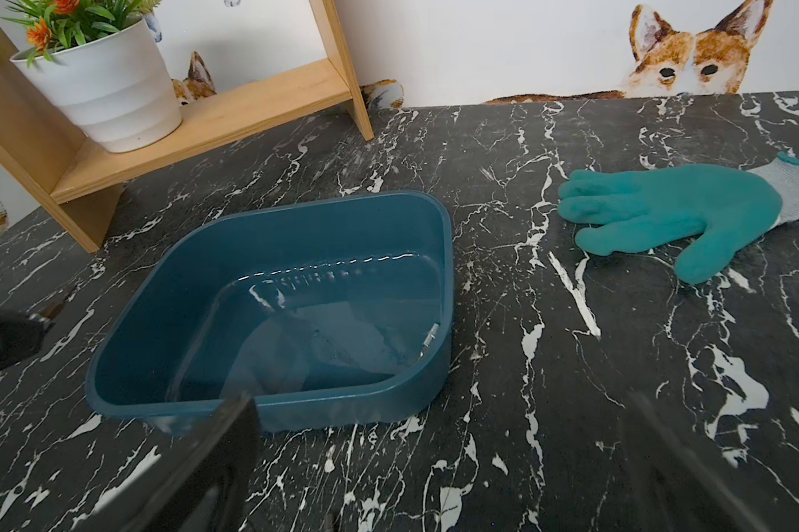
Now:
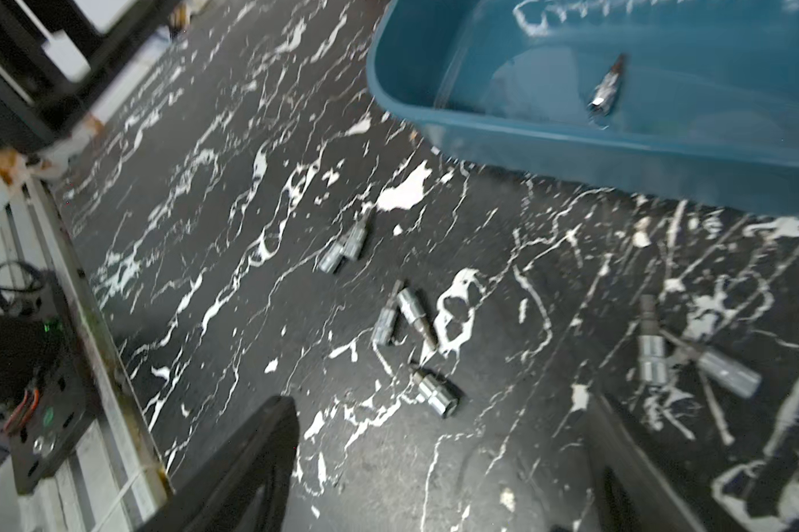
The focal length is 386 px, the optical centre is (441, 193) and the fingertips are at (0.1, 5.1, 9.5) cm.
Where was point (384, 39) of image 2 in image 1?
[109, 346]
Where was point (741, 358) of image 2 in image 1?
out of view
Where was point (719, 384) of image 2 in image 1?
out of view
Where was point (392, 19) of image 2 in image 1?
[123, 325]
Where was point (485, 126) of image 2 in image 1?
[207, 409]
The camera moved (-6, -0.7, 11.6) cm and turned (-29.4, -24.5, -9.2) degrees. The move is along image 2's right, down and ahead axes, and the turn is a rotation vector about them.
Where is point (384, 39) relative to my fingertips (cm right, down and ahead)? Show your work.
Same point in image 1: (109, 346)
Lens distortion: small, but non-square pixels can throw off triangulation
Estimated depth ≈ 22.6 cm
Right of the camera ≈ -3.3 cm
Down from the camera ≈ -8.4 cm
Offset = (right, down, depth) − fingertips = (-3.3, -8.4, 22.6) − (0.1, 5.1, 9.5) = (-3.4, -13.5, 13.1) cm
Would the fingertips close on that exact spot? no
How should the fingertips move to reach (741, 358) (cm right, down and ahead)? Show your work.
Same point in image 1: out of view, so can't triangulate
Estimated depth ≈ 15.3 cm
Right of the camera ≈ 12.0 cm
Down from the camera ≈ 6.1 cm
Offset = (right, down, depth) − fingertips = (12.0, 6.1, 15.3) − (0.1, 5.1, 9.5) = (11.9, 1.0, 5.8) cm
Would the fingertips close on that exact spot? no
